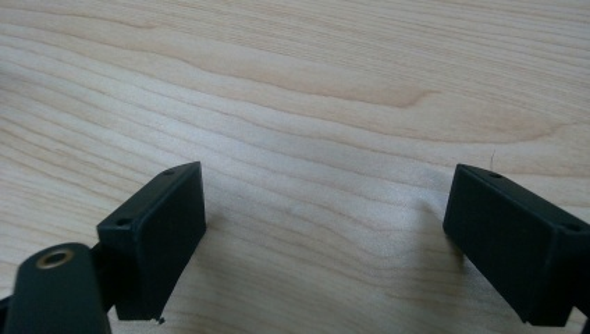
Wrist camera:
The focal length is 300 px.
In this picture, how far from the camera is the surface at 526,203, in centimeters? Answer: 7cm.
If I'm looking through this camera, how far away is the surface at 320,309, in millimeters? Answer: 99mm.
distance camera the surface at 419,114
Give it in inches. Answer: 5in.
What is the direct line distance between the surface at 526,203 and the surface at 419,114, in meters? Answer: 0.07m.
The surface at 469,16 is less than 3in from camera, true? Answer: No.
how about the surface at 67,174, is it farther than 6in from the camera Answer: No.
